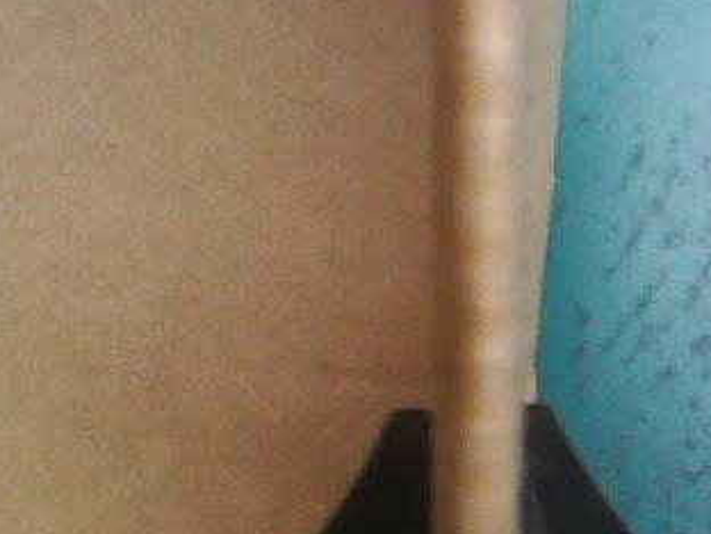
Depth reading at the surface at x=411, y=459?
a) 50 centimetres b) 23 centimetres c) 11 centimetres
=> c)
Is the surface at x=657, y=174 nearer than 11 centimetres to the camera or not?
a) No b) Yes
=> a)
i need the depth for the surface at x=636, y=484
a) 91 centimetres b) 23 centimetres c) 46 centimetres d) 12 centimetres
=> b)
